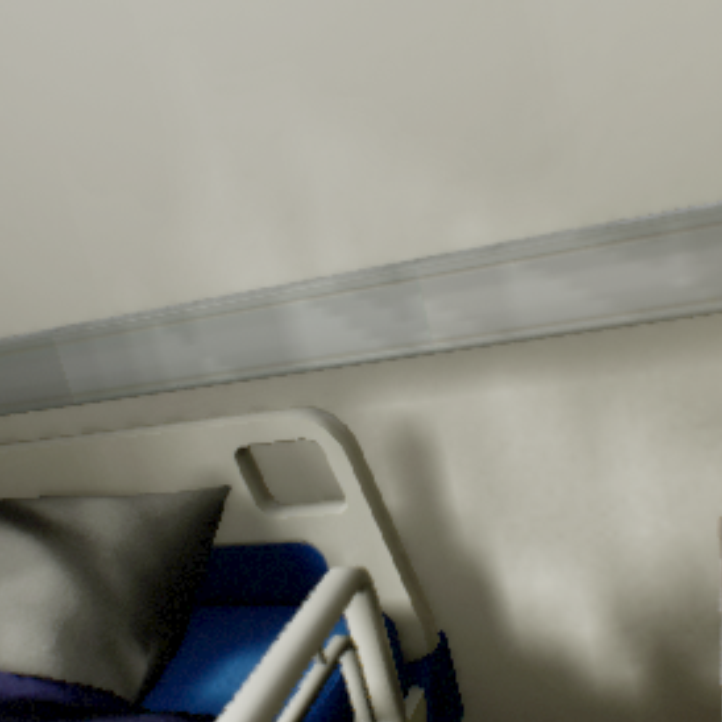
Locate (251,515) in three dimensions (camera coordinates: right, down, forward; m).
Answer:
(-0.13, 0.19, 1.02)

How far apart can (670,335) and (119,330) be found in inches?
25.4

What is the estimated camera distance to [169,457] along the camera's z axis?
3.43ft

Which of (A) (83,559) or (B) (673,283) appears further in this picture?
(A) (83,559)

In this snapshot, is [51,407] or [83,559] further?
[51,407]

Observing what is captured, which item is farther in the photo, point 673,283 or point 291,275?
point 291,275

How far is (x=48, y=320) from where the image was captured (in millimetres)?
1154

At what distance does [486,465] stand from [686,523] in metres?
0.23

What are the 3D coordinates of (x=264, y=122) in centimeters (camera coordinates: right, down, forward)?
(-11, -27, 96)

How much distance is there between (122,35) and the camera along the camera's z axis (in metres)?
1.00

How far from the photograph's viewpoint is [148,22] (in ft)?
3.21

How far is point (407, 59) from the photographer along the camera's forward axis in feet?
2.88

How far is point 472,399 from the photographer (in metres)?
0.95

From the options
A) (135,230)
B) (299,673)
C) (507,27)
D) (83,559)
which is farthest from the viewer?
(135,230)

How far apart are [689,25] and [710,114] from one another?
8 centimetres

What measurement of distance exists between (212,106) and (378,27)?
217 mm

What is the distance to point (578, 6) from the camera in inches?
31.7

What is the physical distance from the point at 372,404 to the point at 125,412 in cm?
36

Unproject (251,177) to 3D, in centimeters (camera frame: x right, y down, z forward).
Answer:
(-12, -21, 98)

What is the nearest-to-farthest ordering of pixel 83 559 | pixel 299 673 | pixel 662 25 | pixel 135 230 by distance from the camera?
pixel 299 673, pixel 662 25, pixel 83 559, pixel 135 230

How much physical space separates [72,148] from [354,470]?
531mm

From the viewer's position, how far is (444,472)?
0.99 meters

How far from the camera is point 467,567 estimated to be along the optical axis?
101cm
